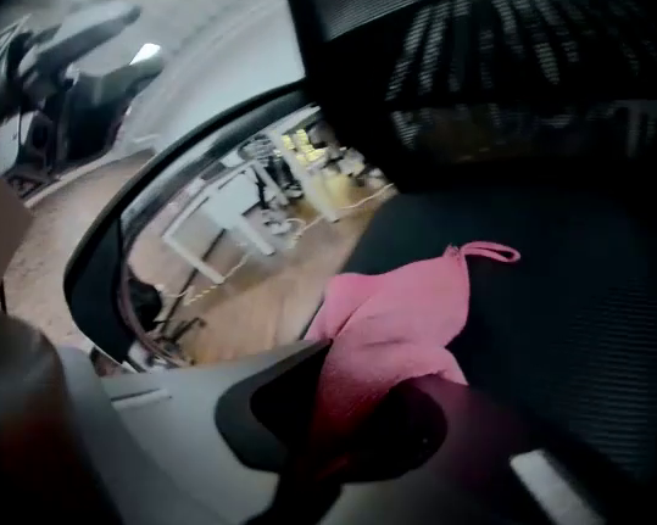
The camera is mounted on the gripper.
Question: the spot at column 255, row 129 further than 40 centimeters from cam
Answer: nope

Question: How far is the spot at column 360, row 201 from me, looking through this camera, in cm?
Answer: 130.9 centimeters

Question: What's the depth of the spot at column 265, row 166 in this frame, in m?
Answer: 2.156 meters

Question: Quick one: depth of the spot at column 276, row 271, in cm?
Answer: 129.7 centimeters

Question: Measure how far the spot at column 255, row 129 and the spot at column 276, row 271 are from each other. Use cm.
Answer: 119.3 centimeters

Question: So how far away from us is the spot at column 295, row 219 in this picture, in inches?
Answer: 69.2 inches

